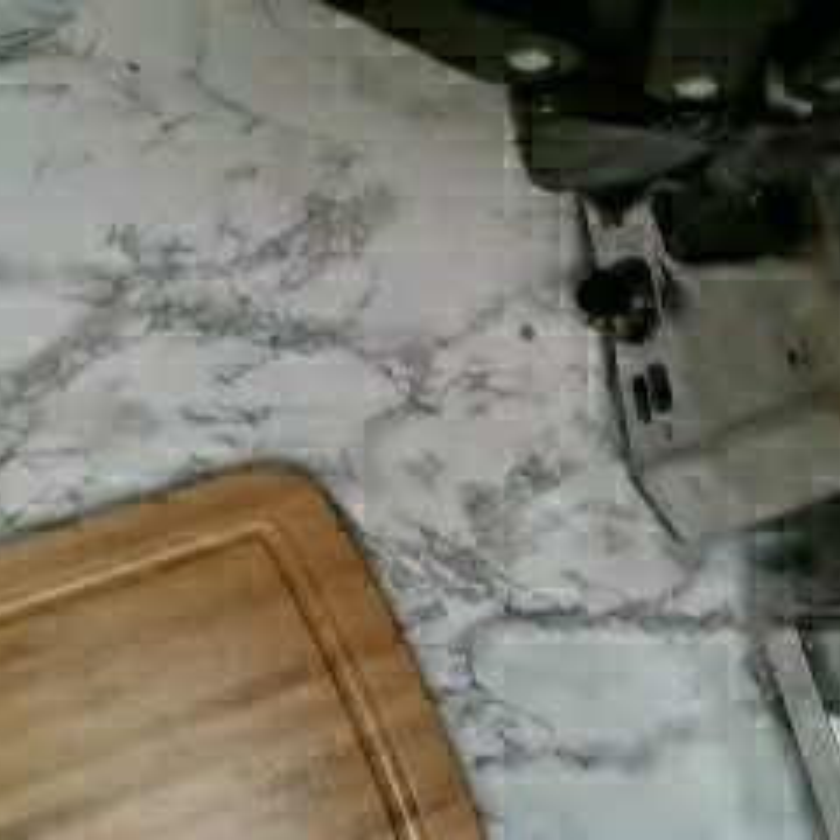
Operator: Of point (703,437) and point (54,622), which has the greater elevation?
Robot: point (703,437)
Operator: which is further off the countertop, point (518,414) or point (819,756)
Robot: point (819,756)
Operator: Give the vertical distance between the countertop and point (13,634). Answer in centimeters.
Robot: 1.8 cm
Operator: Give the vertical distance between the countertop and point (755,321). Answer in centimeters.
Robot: 12.5 cm
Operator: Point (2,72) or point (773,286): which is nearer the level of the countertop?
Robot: point (2,72)
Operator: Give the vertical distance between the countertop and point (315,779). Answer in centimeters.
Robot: 1.8 cm
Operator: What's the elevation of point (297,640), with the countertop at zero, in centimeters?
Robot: 1.9 cm
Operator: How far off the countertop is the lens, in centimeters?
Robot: 37.8 cm
